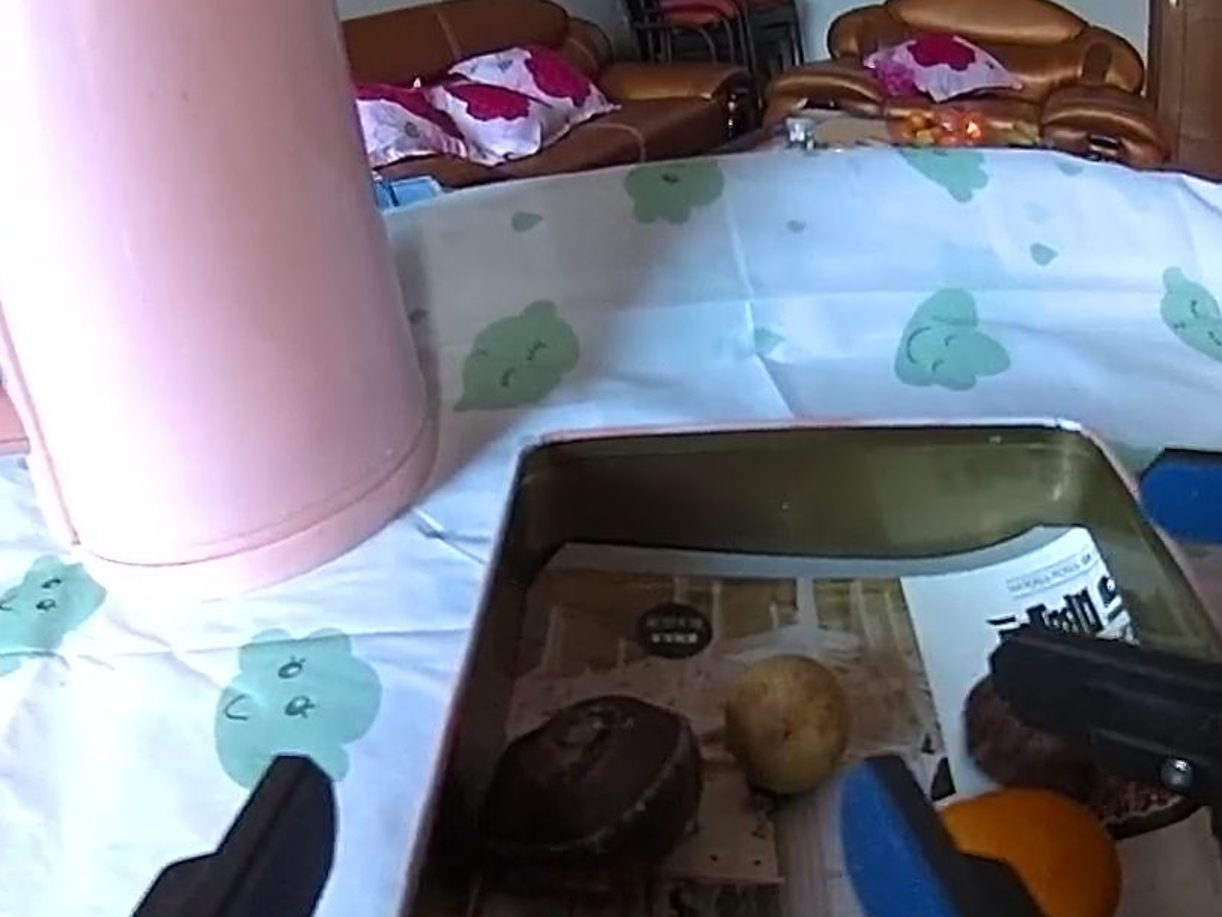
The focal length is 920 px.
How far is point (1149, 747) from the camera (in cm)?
10.2
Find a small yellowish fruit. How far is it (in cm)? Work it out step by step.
Pixel: (786, 726)
Opposite edges: (787, 657), (787, 797)
Span in the image = 797 - 657 = 140 px
Actual span ~ 2.8 cm
Distance = focal length * actual span / span in the image = 920 * 2.8 / 140 = 18.4 cm
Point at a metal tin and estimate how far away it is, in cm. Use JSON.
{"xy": [808, 470], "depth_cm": 22.9}
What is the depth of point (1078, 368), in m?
0.33
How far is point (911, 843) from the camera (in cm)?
9.1
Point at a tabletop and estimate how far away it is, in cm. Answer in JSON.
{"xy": [763, 289], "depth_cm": 36.5}
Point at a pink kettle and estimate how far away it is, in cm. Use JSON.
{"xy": [161, 184], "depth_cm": 20.9}
